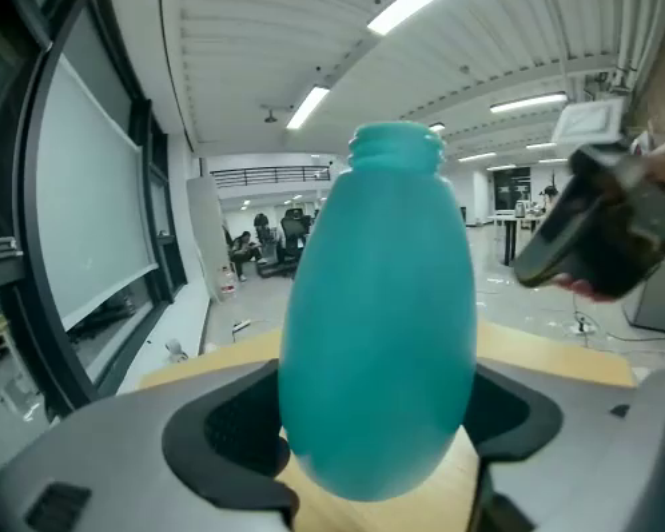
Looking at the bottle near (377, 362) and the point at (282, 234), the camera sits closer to the bottle near (377, 362).
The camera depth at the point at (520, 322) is 1.23 metres.
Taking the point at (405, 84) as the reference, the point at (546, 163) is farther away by 0.67 metres.
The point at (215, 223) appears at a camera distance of 2.80 metres.
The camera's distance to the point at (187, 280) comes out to 2.71 metres.
